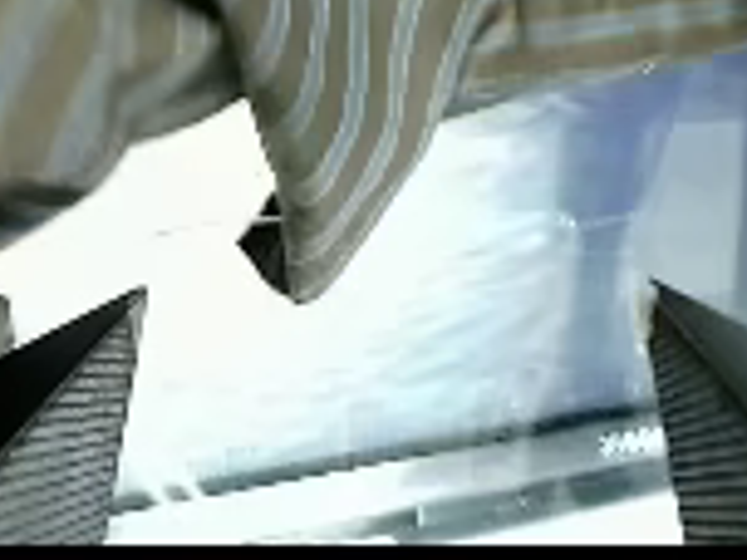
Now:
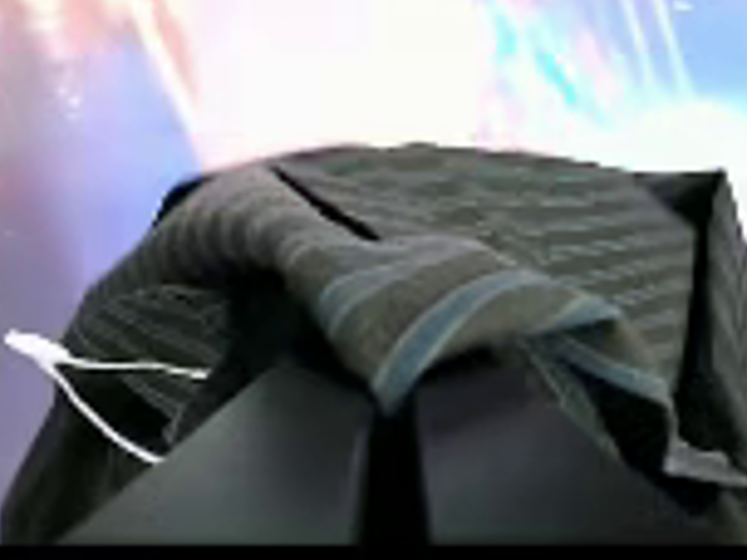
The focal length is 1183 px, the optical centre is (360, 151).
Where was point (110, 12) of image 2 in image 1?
out of view
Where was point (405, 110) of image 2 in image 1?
out of view
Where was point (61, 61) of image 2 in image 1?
out of view
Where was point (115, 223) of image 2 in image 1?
out of view
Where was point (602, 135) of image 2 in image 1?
out of view
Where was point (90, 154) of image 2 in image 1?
out of view
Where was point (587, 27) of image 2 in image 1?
out of view
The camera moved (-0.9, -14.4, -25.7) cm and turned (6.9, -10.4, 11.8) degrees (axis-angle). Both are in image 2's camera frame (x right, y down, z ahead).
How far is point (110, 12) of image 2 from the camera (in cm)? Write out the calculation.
Match in image 1: out of view, so can't triangulate
Estimated depth ≈ 47.5 cm
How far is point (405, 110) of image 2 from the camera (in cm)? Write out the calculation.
Match in image 1: out of view, so can't triangulate
Estimated depth ≈ 51.2 cm
